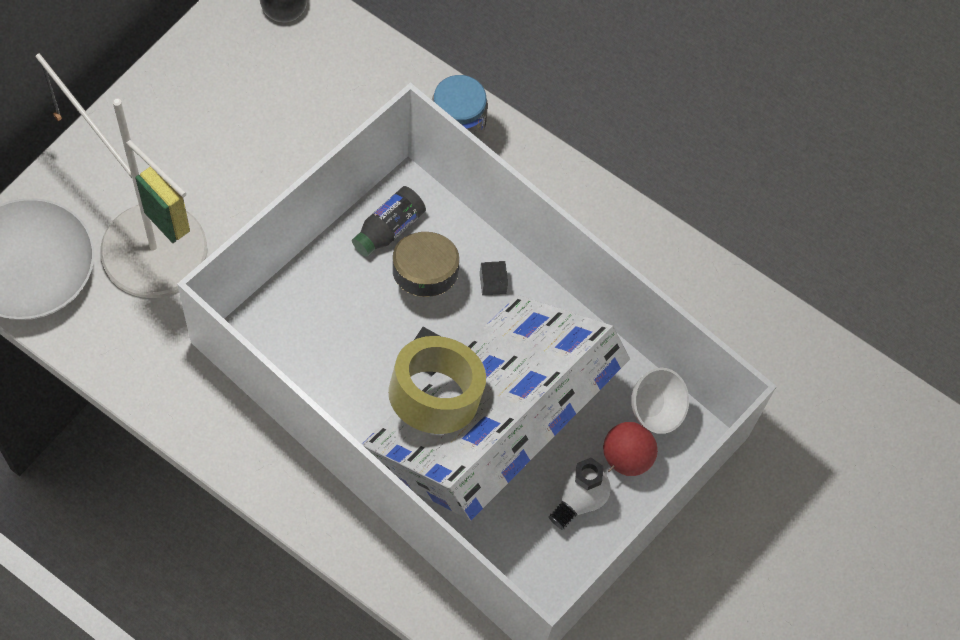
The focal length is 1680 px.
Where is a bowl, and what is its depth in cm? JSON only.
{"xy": [660, 400], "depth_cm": 211.6}
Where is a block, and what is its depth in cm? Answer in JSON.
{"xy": [493, 278], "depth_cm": 218.0}
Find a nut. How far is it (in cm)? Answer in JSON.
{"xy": [592, 466], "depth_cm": 204.2}
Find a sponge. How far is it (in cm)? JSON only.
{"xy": [162, 205], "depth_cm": 190.8}
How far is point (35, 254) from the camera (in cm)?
219.1
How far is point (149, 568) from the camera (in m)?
2.86
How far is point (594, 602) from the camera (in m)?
2.04
